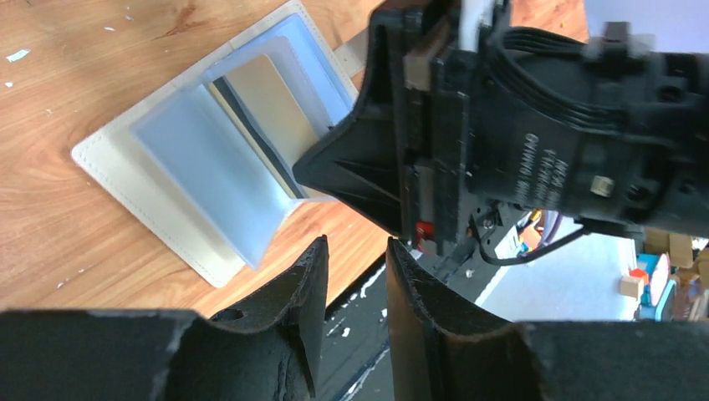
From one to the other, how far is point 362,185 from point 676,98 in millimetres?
121

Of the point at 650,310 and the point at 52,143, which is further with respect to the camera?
the point at 650,310

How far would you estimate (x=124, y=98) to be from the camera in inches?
7.08

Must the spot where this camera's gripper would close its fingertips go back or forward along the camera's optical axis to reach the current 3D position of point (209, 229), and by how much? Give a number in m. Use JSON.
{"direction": "forward", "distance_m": 0.063}

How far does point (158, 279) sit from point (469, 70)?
18.9cm

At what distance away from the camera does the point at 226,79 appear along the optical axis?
0.188 meters

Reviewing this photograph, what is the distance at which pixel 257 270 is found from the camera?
9.06 inches

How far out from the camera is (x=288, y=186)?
228 millimetres

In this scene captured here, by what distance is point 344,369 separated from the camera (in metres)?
0.284

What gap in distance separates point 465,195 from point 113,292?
7.12 inches

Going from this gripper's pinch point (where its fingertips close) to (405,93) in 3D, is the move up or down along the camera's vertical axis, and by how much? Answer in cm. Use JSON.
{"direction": "up", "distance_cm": 5.4}

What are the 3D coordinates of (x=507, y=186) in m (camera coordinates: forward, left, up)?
(0.125, -0.051, 0.006)

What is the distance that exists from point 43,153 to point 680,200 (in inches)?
9.66

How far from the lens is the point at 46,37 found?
16.0 cm

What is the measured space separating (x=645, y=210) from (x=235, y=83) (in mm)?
182

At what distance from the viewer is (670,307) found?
337.0 cm

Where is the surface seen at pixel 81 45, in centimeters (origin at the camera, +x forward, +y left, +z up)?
(16.8, 13.1, 7.5)

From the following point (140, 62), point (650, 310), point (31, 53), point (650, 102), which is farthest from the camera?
point (650, 310)

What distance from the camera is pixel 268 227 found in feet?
0.760

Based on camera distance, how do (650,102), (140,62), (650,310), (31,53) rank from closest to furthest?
(650,102) → (31,53) → (140,62) → (650,310)

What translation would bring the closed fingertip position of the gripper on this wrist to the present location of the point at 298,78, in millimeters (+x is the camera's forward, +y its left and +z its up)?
(19, 28, 76)

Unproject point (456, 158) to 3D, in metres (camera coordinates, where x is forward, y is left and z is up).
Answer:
(0.116, -0.031, 0.015)

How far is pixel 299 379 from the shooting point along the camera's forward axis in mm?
68

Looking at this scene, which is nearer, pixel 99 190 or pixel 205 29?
pixel 99 190

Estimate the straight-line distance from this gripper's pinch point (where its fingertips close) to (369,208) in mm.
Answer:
38

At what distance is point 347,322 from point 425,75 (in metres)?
0.229
